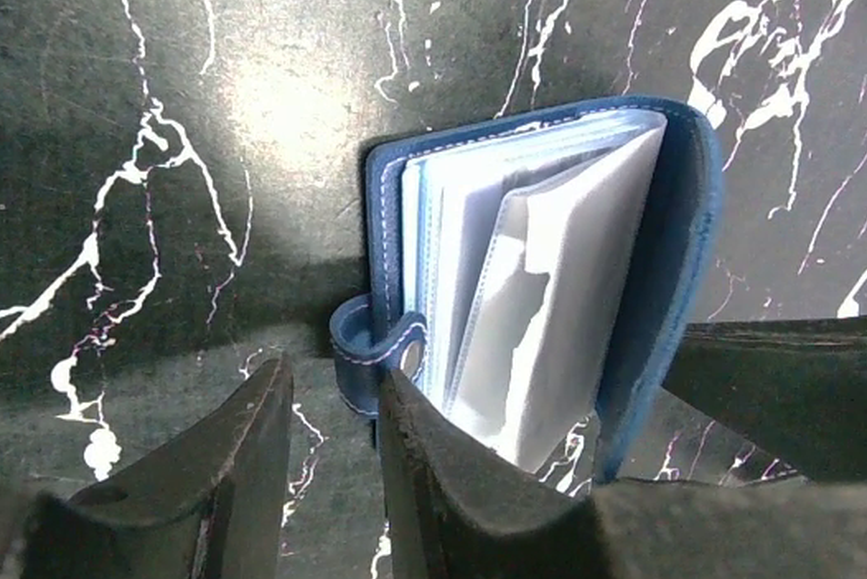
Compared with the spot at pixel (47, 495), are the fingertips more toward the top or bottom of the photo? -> top
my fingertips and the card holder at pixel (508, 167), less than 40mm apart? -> no
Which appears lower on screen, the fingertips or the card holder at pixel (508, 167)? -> the fingertips
